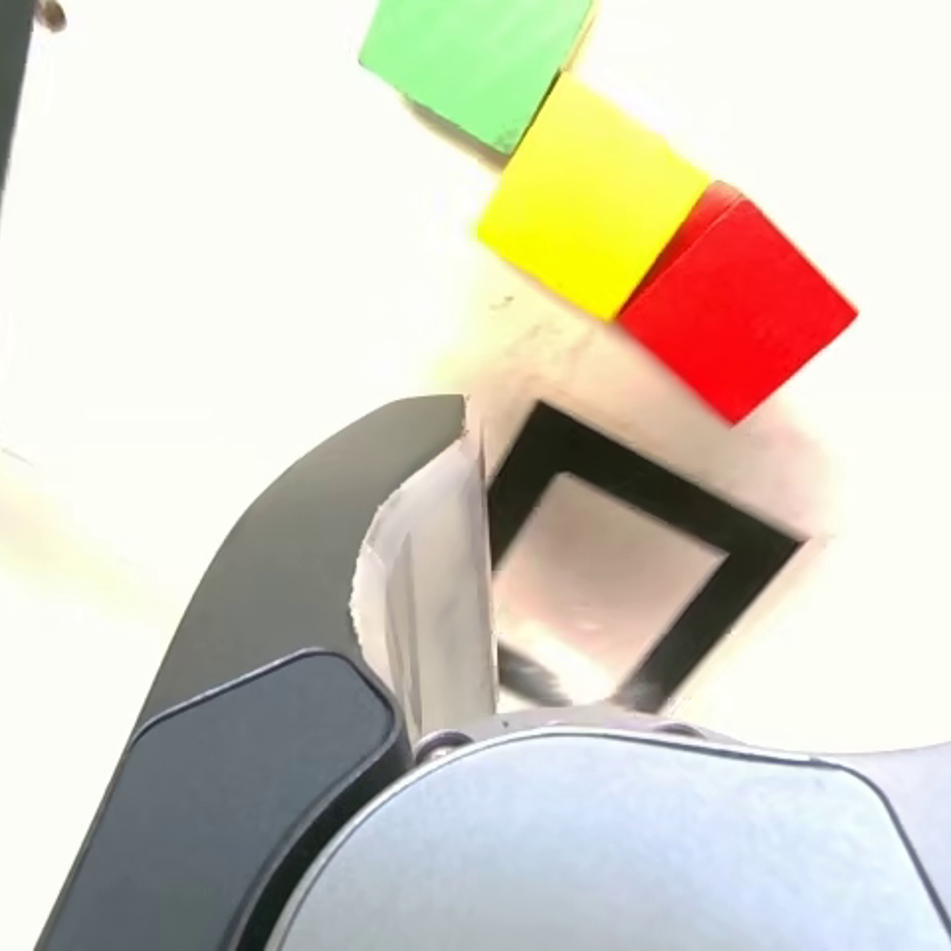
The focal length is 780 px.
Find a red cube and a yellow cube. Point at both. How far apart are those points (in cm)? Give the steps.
Red cube: pixel (730, 308), depth ≈ 17.8 cm
Yellow cube: pixel (593, 197), depth ≈ 17.2 cm
Difference in the image plane ≈ 4.0 cm
Depth difference = 17.8 − 17.2 = 0.6 cm
Straight-line distance = √(difference in the image plane² + depth difference²) = √(4.0² + 0.6²) = 4.0 cm
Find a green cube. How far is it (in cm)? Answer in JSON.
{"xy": [474, 60], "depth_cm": 16.5}
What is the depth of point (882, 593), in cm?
25.0
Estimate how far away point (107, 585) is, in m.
0.290
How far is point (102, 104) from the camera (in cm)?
21.6
